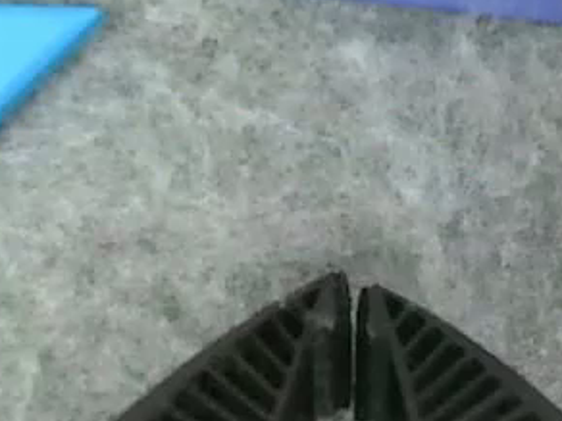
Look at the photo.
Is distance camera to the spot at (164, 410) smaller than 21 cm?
yes
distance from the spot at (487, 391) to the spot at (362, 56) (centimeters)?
5.4 cm
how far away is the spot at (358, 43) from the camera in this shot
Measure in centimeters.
13.1 cm
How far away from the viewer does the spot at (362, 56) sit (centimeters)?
13.1 cm
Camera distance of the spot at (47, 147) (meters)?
0.126 m
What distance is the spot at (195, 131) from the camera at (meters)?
0.128 m
